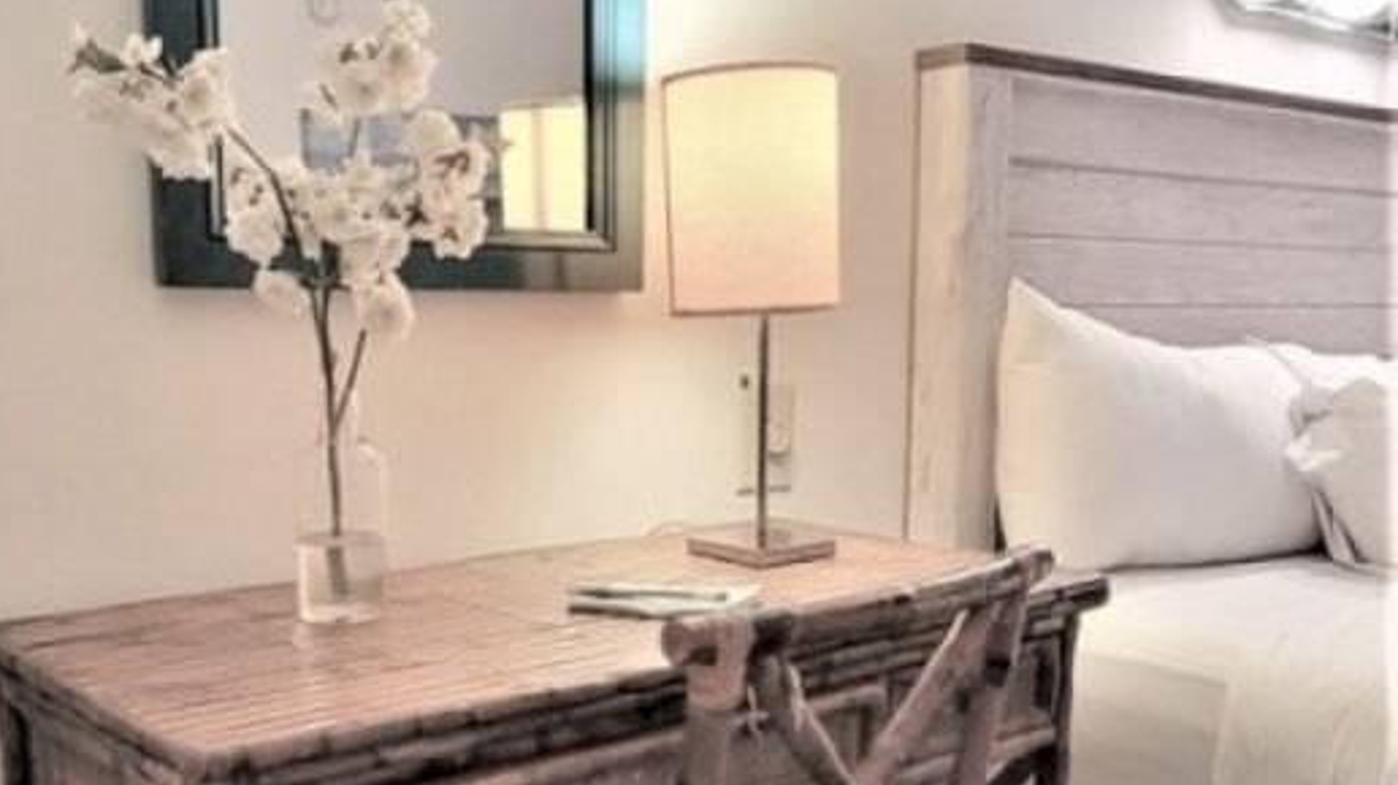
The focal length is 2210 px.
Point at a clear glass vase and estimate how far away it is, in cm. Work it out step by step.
Location: (342, 526)
Endpoints: (340, 621), (356, 396)
Size in pixels = sqrt((356 - 340)**2 + (621 - 396)**2) = 226 px
True size ~ 21.6 cm
Distance = focal length * true size / size in pixels = 2210 * 21.6 / 226 = 211.2 cm
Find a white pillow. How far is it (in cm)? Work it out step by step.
Location: (1141, 445)
Endpoints: (998, 388), (1312, 512)
Size in pixels = sqrt((1312 - 998)**2 + (512 - 388)**2) = 338 px
True size ~ 43.1 cm
Distance = focal length * true size / size in pixels = 2210 * 43.1 / 338 = 281.8 cm
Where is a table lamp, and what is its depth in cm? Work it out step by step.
Location: (757, 231)
Endpoints: (751, 63), (762, 561)
Size in pixels = sqrt((762 - 751)**2 + (561 - 63)**2) = 498 px
True size ~ 53.3 cm
Distance = focal length * true size / size in pixels = 2210 * 53.3 / 498 = 236.5 cm
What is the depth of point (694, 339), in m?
2.625
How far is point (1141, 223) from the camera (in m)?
3.071
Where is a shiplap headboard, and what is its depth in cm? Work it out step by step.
Location: (1125, 231)
Endpoints: (914, 296), (1391, 150)
Size in pixels = sqrt((1391 - 914)**2 + (296 - 150)**2) = 499 px
True size ~ 68.7 cm
Distance = focal length * true size / size in pixels = 2210 * 68.7 / 499 = 304.3 cm
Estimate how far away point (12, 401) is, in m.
2.130
